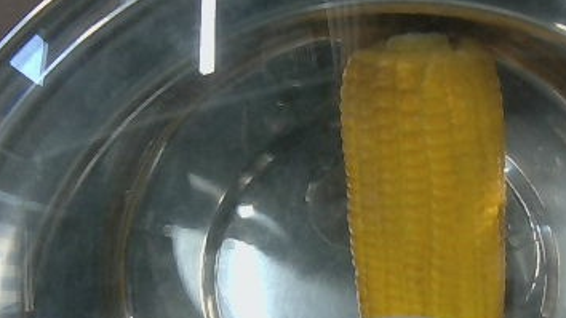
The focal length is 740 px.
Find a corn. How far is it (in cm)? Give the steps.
Location: (419, 96)
Opposite edges: (347, 186), (504, 186)
Size in pixels = 504 - 347 = 157 px
Real size ≈ 4.8 cm
Distance = focal length * real size / size in pixels = 740 * 4.8 / 157 = 22.6 cm
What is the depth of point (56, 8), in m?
0.17
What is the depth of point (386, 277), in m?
0.23
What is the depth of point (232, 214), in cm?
28.5
